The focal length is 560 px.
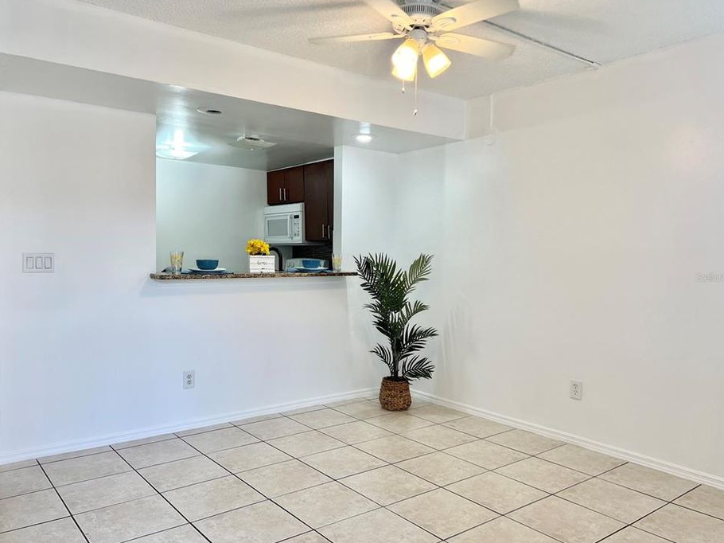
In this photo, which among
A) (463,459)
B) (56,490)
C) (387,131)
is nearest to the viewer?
(56,490)

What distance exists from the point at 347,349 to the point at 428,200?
1.36m

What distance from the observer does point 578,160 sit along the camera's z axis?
136 inches

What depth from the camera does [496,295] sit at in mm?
3948

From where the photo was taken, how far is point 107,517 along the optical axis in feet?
8.00

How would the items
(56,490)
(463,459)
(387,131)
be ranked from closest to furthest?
(56,490), (463,459), (387,131)

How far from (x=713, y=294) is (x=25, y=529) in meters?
3.38

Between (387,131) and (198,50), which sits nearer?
(198,50)

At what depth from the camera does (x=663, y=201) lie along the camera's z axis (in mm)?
3046

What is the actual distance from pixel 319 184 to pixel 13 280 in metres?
2.64

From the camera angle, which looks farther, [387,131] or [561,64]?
[387,131]

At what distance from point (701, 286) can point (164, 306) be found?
310cm

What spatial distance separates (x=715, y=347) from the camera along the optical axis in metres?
2.86

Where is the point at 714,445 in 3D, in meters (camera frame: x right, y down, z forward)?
(1.80, 0.89, 2.85)

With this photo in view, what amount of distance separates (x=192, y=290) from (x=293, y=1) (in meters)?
1.95

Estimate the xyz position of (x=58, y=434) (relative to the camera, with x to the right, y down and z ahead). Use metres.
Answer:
(-1.75, 0.94, 3.20)

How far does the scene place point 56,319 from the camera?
3.18 meters

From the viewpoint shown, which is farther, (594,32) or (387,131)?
(387,131)

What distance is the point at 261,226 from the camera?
5.99 m

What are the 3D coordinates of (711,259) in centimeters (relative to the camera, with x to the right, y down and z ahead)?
(179, -6, 287)

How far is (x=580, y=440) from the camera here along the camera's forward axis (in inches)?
136

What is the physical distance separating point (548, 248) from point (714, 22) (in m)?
1.47

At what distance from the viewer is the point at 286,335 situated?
4149mm
